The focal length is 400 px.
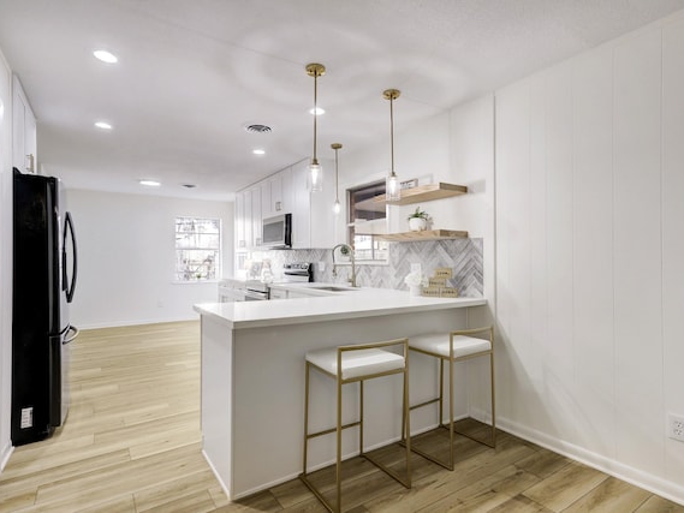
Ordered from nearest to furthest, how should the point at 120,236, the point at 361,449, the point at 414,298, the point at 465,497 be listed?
the point at 465,497 < the point at 361,449 < the point at 414,298 < the point at 120,236

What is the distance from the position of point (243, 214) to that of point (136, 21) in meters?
4.61

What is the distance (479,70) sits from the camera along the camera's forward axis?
250cm

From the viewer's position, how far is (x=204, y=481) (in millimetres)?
2075

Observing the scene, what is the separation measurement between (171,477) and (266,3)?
7.92ft

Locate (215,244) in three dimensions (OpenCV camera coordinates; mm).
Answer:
(-2514, -238, 7897)

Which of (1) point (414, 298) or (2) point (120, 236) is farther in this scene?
(2) point (120, 236)

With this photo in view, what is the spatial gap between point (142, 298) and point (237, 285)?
2.74 metres

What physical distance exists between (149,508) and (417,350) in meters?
1.60

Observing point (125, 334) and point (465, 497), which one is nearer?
point (465, 497)

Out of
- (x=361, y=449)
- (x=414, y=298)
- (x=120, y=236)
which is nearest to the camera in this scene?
(x=361, y=449)

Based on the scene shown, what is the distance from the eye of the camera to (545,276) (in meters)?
2.51

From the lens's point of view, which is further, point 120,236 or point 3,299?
point 120,236

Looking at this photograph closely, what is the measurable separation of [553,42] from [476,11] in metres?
0.60

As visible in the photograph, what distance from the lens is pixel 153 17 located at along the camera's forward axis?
1898 millimetres

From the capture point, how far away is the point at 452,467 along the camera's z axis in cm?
222

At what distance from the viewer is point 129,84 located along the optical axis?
2.59 metres

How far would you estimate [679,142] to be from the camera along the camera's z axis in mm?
1953

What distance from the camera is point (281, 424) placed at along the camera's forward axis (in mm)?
2065

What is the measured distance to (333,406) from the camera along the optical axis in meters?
2.25

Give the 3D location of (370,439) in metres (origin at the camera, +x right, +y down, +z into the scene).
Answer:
(0.17, 1.10, 2.43)

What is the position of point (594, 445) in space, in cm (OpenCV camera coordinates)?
(141, 106, 228)

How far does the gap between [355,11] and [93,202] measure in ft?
21.0
